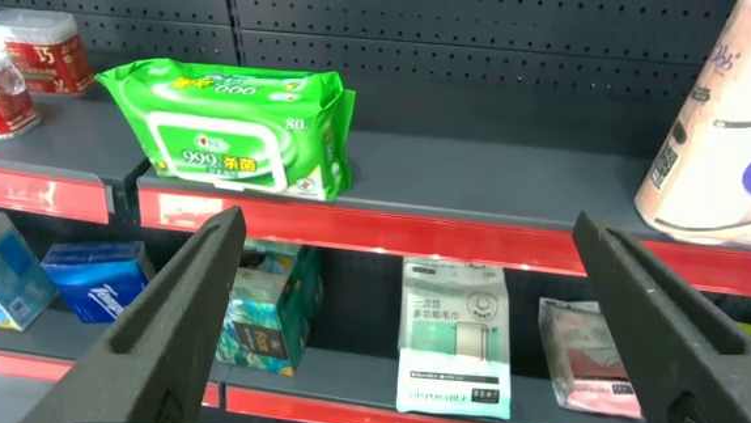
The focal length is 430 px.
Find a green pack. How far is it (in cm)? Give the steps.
Location: (240, 126)
Edges: (129, 120), (345, 137)
Apparent size = sqrt((345 - 129)**2 + (137 - 120)**2) = 217 px
Physical size ~ 17.1 cm
Distance = focal length * physical size / apparent size = 430 * 17.1 / 217 = 33.9 cm
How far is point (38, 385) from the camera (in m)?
0.721
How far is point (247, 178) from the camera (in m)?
0.356
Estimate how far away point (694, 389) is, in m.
0.081
